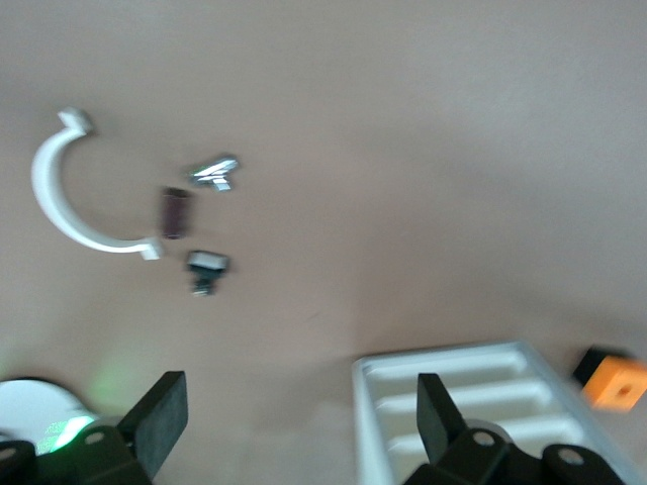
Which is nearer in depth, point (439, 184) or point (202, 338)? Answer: Between point (439, 184) and point (202, 338), the lens is nearest to point (439, 184).
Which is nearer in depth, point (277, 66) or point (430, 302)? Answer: Between point (277, 66) and point (430, 302), the lens is nearest to point (277, 66).
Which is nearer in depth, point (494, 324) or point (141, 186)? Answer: Between point (494, 324) and point (141, 186), the lens is nearest to point (141, 186).
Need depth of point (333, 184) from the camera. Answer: From the lens, point (333, 184) is about 20.1 inches away.
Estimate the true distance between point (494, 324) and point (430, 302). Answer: In the real scene, point (494, 324) and point (430, 302) are separated by 5.0 inches, point to point.
